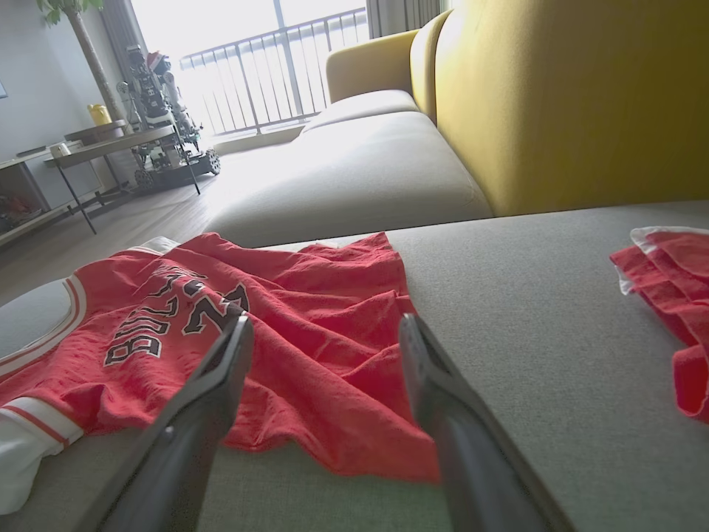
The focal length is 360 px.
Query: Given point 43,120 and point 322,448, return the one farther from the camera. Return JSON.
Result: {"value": "point 43,120"}
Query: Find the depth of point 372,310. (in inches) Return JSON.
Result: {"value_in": 11.0}
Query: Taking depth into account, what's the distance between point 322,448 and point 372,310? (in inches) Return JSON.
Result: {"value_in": 4.4}
